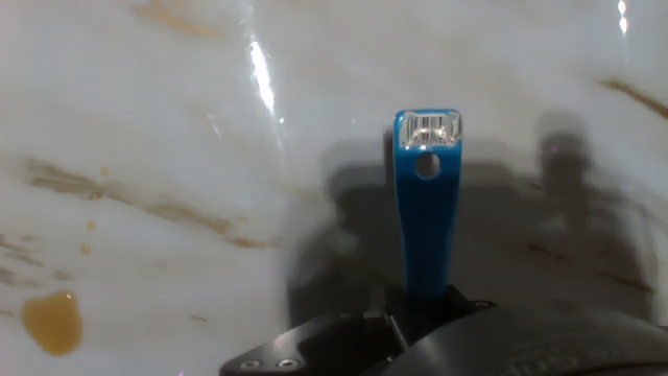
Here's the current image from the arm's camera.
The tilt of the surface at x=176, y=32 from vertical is 90°.
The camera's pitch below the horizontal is 82°.
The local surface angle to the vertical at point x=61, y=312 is 89°.
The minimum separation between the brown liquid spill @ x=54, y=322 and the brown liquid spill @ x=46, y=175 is 4.8 cm.
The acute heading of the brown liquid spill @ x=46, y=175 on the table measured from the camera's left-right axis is 18°.
